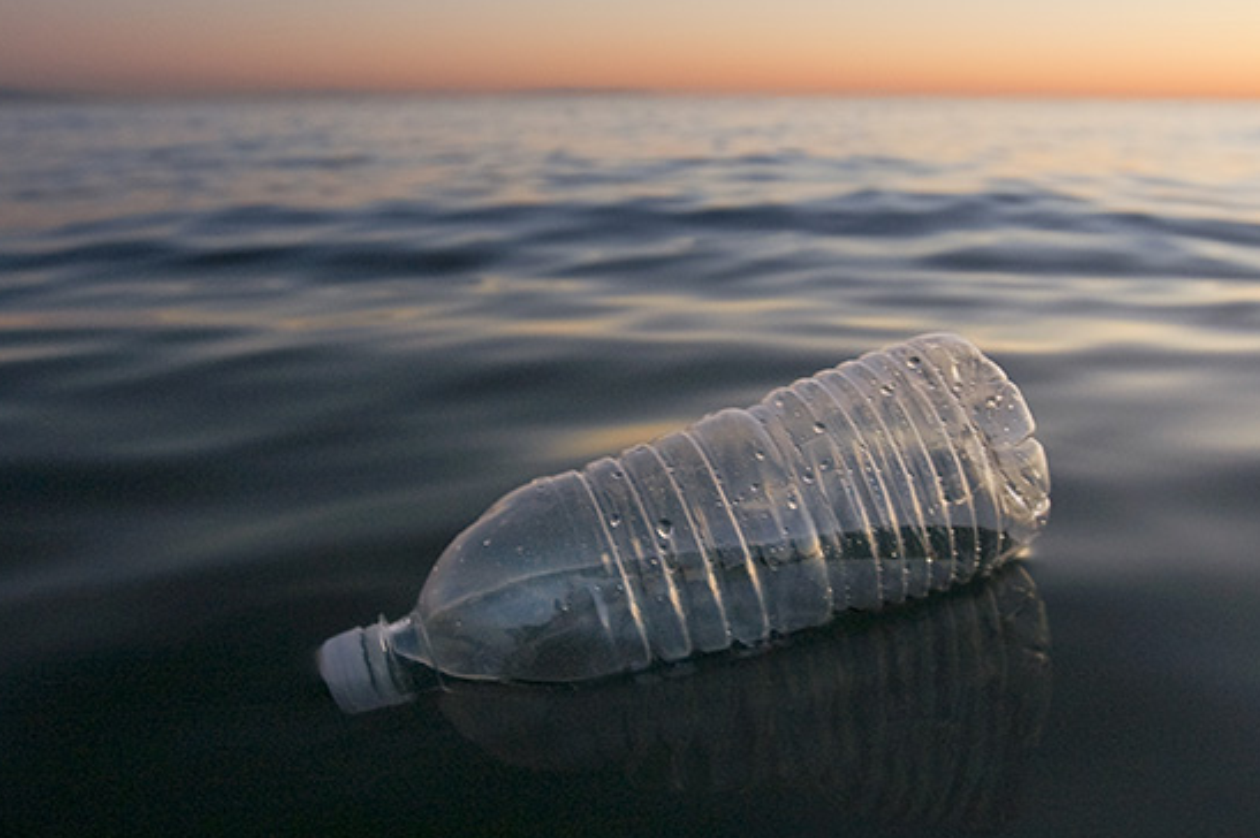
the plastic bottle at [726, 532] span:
0.190 meters
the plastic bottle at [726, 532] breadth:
0.058 meters
